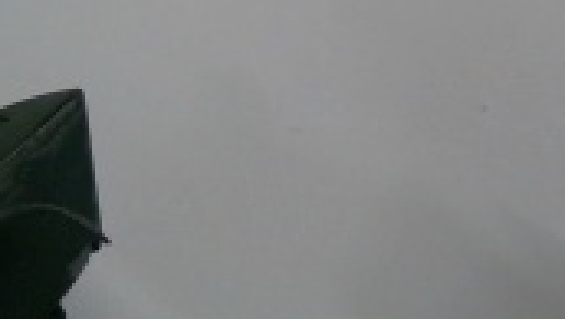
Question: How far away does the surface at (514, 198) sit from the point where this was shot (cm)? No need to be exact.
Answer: 14 cm

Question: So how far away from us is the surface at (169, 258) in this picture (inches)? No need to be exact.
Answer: 6 in

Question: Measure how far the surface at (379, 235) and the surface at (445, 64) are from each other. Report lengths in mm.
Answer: 43 mm

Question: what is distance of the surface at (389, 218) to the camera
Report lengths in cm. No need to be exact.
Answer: 15 cm

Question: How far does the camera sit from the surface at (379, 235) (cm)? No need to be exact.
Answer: 15 cm

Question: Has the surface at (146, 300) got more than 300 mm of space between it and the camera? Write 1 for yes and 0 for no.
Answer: 0

